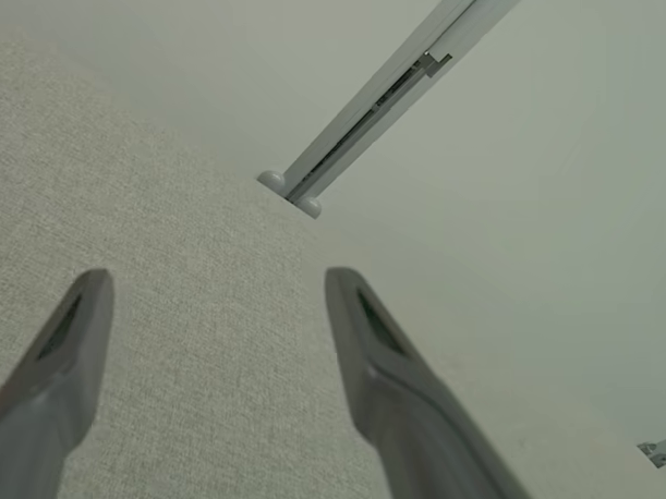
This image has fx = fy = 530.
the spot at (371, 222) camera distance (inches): 34.0
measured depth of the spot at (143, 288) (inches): 9.5
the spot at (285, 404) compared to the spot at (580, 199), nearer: spot at (285, 404)
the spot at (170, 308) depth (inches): 9.7
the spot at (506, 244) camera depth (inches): 35.5
